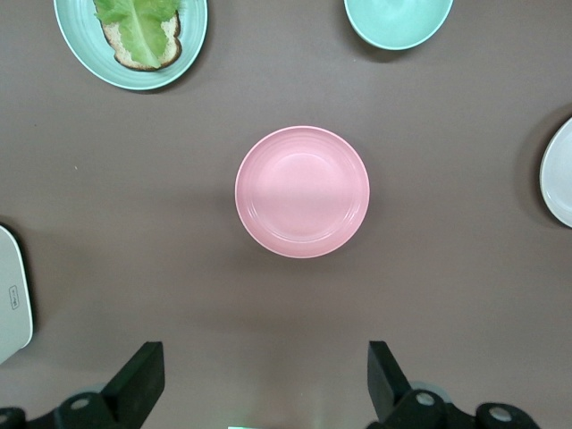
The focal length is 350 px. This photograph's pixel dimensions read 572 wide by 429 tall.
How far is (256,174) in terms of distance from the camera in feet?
1.706

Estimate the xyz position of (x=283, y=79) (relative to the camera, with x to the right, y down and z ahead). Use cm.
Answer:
(-0.7, -19.8, 49.0)

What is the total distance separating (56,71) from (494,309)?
77.8 centimetres

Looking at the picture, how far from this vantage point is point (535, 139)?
1.661ft

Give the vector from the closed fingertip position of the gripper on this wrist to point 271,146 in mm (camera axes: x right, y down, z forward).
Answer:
(-15, -168, 342)

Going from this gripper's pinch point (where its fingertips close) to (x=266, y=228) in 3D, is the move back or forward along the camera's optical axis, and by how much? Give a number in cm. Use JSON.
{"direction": "forward", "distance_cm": 37.3}

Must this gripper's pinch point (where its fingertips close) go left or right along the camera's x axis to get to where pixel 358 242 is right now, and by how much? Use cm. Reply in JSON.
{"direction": "right", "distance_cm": 12.2}

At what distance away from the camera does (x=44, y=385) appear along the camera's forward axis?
2.097 ft

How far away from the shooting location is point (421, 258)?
1.837 ft

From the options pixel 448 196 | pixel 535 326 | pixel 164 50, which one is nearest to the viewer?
pixel 164 50

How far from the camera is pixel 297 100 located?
49.8cm

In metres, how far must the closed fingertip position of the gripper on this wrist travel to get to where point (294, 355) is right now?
0.484

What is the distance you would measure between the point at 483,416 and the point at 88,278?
0.623 metres

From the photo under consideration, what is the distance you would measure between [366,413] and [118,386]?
64.7cm

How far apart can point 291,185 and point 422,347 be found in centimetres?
36.7

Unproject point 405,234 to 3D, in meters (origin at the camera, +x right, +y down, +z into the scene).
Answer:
(0.185, 0.026, 0.550)

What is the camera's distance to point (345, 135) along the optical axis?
51.1 cm

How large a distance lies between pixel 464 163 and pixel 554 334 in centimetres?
35.3

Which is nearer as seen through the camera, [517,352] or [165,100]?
[165,100]

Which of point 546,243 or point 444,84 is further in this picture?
point 546,243

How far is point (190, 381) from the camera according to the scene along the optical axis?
0.631 meters

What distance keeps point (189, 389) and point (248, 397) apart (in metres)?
0.110

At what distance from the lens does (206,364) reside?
0.621 metres

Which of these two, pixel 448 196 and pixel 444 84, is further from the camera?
pixel 448 196

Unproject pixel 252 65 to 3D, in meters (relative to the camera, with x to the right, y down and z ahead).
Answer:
(-0.051, -0.215, 0.486)

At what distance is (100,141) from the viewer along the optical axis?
517 millimetres

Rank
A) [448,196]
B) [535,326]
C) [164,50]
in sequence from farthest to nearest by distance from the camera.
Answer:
[535,326]
[448,196]
[164,50]
